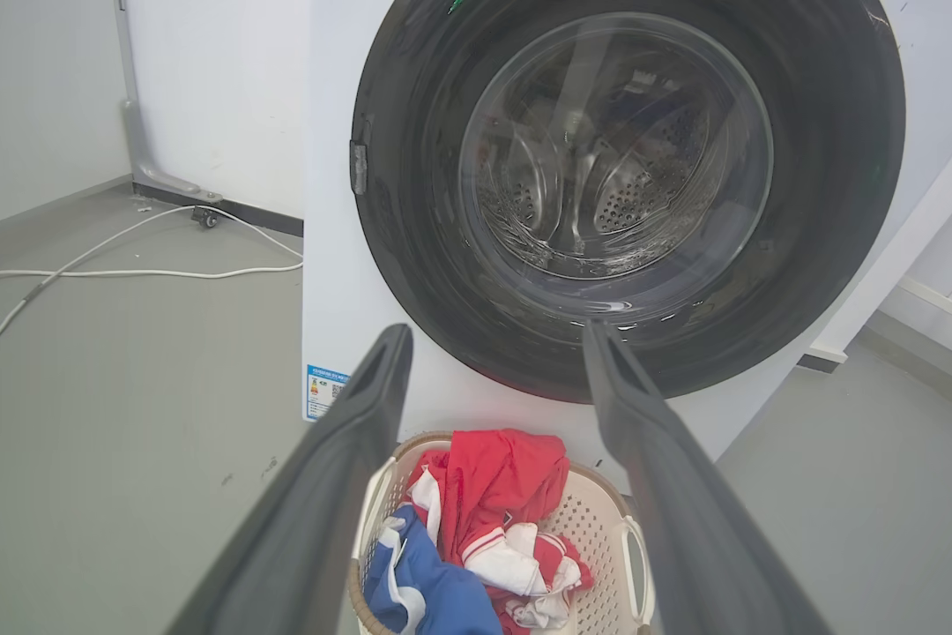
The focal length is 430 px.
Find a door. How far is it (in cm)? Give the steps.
Location: (837, 176)
Edge pixels: (354, 201), (889, 201)
Size in the image = 889 − 354 = 535 px
True size ≈ 48.7 cm
Depth = focal length × true size / size in the image = 430 × 48.7 / 535 = 39.1 cm
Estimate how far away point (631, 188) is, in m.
0.479
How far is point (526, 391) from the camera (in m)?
0.524
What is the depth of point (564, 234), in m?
0.518
